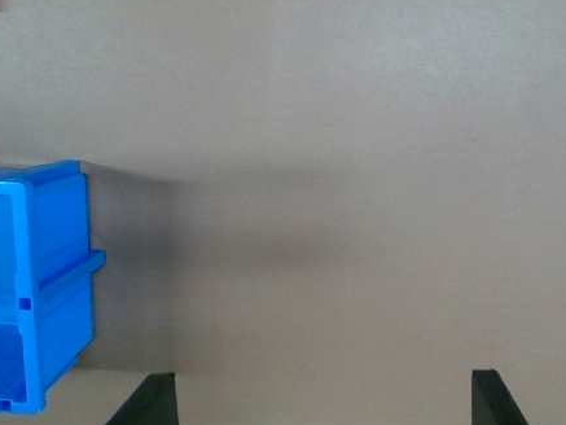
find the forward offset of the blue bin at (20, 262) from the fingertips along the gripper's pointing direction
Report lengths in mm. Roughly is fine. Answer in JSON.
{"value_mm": 318}
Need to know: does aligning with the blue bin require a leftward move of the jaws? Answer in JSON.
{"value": true}
